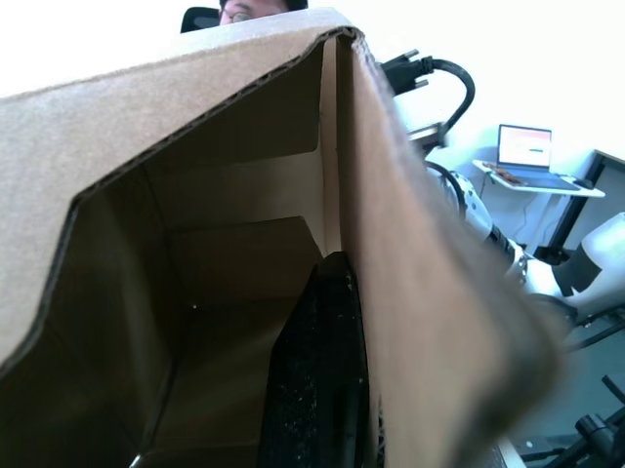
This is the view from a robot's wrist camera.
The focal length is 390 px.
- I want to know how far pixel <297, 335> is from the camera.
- 6.6 cm
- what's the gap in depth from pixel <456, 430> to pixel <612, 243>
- 29.4 cm
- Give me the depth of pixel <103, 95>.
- 5.4 cm
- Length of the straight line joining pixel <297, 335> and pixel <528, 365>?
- 4.0 cm
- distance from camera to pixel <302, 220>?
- 15.0 cm
